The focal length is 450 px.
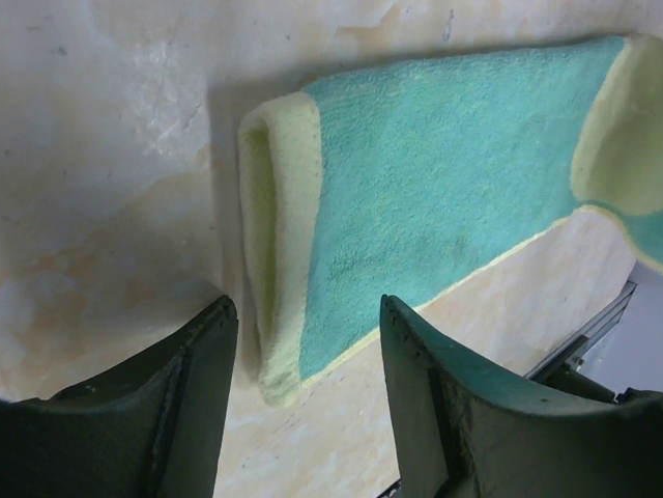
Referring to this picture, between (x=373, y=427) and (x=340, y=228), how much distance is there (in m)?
0.167

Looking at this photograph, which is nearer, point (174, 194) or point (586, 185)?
point (174, 194)

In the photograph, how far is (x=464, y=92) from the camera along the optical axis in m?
0.176

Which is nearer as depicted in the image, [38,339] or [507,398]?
[507,398]

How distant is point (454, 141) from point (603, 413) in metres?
0.158

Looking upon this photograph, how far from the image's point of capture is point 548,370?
533 mm

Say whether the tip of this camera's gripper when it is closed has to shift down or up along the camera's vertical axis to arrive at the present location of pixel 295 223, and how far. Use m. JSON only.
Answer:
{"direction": "up", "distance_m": 0.027}

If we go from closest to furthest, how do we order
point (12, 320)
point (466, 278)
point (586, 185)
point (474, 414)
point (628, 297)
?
point (474, 414) → point (12, 320) → point (466, 278) → point (586, 185) → point (628, 297)

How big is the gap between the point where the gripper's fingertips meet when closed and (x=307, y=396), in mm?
77

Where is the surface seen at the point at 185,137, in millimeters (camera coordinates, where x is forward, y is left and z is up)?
(115, 38, 29)

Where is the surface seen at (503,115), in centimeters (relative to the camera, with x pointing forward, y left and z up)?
(20.6, -7.8, 6.0)

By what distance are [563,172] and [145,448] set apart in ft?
0.975

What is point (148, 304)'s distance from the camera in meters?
0.127

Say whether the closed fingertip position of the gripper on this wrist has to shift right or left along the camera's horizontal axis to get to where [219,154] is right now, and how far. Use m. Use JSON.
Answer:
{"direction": "left", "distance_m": 0.023}

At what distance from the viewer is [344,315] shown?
0.179m

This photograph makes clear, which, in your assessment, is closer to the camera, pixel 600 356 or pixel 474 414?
pixel 474 414

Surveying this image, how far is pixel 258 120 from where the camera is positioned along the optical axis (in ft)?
0.388

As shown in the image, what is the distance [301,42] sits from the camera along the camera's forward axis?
128 mm

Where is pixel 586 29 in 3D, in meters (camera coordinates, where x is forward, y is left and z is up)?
(0.250, -0.139, 0.120)

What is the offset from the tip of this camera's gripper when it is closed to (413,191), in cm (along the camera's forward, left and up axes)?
(3.3, -4.1, 4.2)

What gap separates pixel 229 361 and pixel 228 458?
8.1 cm

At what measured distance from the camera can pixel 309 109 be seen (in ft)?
0.394

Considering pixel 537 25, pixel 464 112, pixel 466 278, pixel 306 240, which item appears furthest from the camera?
pixel 466 278

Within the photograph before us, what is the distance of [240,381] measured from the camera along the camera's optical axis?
17.0cm

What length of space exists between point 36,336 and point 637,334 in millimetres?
901

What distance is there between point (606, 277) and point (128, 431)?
0.631 meters

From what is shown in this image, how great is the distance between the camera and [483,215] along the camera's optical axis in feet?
0.783
